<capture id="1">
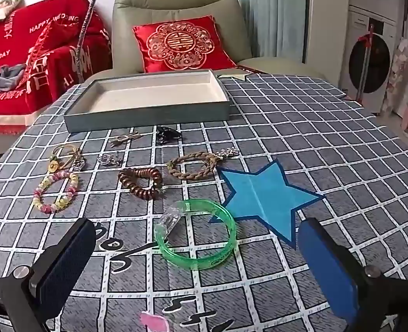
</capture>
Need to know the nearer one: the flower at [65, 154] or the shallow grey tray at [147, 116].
The flower
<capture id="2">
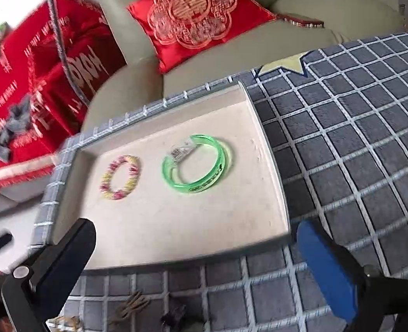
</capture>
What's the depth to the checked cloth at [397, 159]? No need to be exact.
185 mm
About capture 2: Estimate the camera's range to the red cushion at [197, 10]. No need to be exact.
660 mm
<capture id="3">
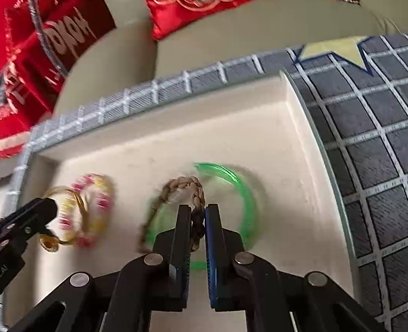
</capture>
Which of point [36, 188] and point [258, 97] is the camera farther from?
Point [36, 188]
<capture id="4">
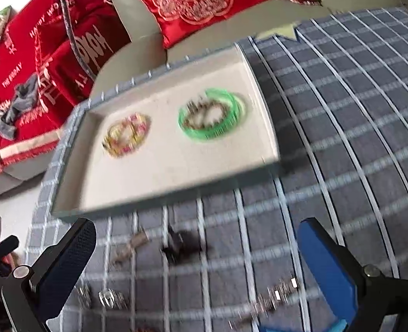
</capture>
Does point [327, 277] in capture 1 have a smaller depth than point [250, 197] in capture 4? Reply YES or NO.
YES
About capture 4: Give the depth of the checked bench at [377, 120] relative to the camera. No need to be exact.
200 mm
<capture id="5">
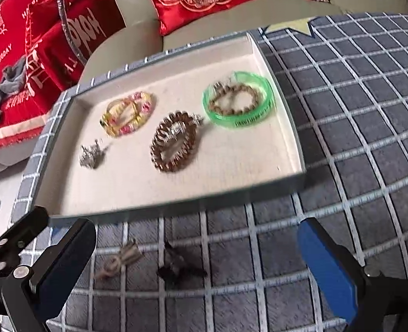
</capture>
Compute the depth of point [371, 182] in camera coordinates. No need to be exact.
165 mm
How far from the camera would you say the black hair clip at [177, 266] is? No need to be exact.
168 mm
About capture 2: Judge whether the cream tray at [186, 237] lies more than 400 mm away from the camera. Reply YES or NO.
NO
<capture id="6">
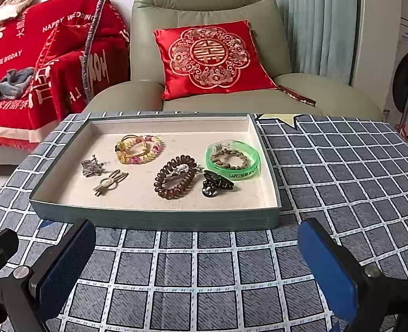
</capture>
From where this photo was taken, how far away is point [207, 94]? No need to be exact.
803 mm
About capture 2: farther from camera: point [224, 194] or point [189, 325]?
Point [224, 194]
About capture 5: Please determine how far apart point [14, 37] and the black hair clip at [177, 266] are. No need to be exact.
1725 mm
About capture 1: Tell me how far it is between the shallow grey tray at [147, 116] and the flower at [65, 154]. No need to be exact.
148 mm
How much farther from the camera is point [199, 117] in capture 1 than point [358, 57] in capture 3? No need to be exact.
205 mm
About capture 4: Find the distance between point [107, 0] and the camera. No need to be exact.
1088 mm
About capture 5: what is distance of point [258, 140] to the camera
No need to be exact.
220 mm
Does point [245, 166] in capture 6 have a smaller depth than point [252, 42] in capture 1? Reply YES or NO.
YES
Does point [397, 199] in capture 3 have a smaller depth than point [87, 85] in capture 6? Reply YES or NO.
YES
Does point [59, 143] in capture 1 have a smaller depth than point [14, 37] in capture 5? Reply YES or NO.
YES
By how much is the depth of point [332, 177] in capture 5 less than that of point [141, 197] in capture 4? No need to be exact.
43 mm
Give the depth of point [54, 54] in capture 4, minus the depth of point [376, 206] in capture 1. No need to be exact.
497 mm
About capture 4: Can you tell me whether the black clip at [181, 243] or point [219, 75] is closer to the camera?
The black clip at [181, 243]
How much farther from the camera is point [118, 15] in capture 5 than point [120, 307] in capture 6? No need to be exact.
879 mm
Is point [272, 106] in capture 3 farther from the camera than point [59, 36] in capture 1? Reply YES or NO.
NO
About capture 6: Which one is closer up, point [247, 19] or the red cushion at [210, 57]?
The red cushion at [210, 57]
